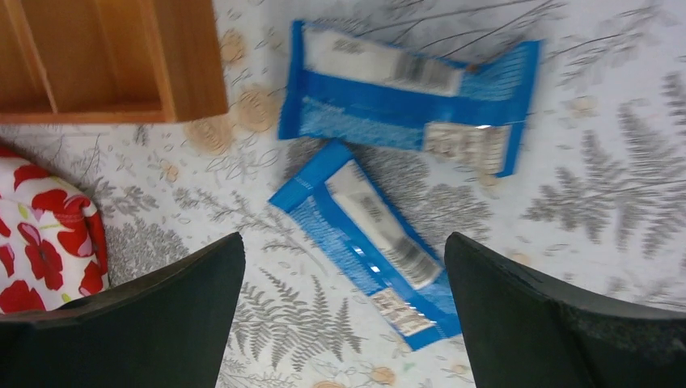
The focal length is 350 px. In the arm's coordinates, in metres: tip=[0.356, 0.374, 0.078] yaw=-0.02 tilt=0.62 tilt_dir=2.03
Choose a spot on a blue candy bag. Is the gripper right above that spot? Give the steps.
Blue candy bag: at (329, 198)
Where the gripper would land: (376, 198)
Error right in the image ≈ -0.028 m
Error up in the image ≈ -0.003 m
Image right, in the arm's axes = (cos(yaw), sin(yaw)) = (cos(-0.02), sin(-0.02)) = (1.000, -0.020)
Image up, in the arm's axes = (-sin(yaw), cos(yaw)) = (0.020, 1.000)
Move = error right · image right + error up · image up = -0.028 · (1.000, -0.020) + (-0.003) · (0.020, 1.000) = (-0.028, -0.002) m
Target = tip + move = (0.356, 0.374) + (-0.028, -0.002) = (0.328, 0.372) m
Length of the move = √((-0.028)² + (-0.002)²) = 0.028 m
Lined up (within 0.02 m)? 0.028 ≥ 0.02, so no
